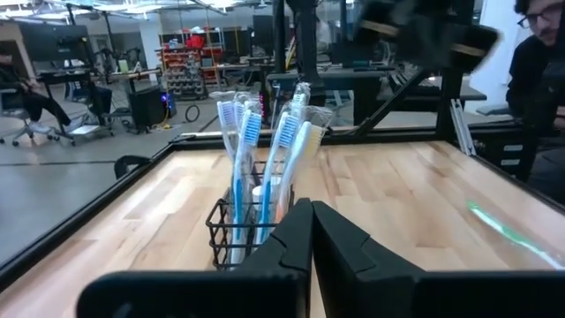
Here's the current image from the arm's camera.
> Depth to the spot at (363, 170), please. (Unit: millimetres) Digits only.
562
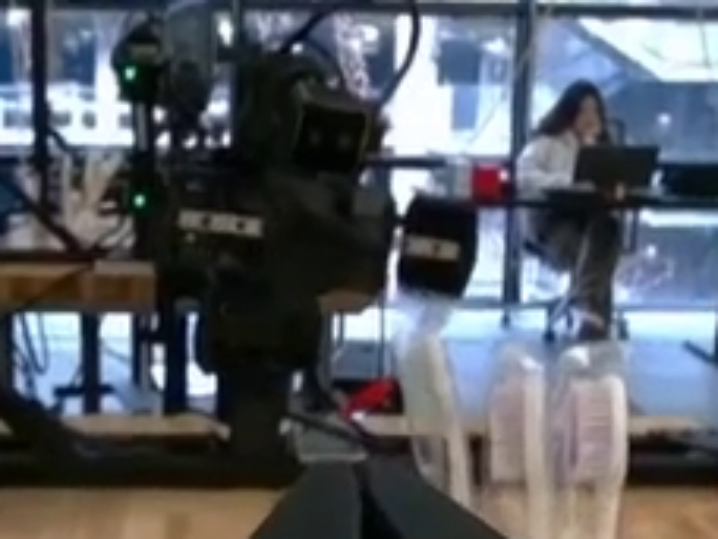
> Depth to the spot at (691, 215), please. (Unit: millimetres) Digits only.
4749
